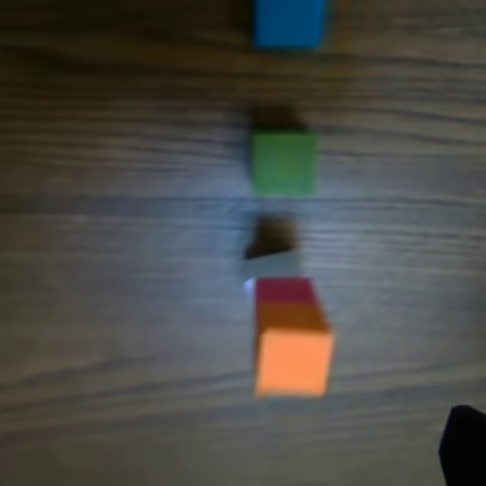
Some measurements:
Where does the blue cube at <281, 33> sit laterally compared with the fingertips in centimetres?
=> With respect to the gripper tips, the lateral displacement of the blue cube at <281, 33> is 1.8 cm right.
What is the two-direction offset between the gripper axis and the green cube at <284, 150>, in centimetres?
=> The sideways and vertical offset from the gripper's axis to the green cube at <284, 150> is 2.2 cm right and 3.0 cm up.
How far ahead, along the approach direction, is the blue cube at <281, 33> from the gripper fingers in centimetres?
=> For the fingertips to be even with the blue cube at <281, 33>, the arm must advance 12.7 cm.
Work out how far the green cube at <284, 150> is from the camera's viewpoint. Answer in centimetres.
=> Relative to the camera, the green cube at <284, 150> sits at a depth of 19.0 cm.
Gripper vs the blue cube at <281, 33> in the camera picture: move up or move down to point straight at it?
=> Per the wrist feed, pointing the jaws at the blue cube at <281, 33> needs a move up.
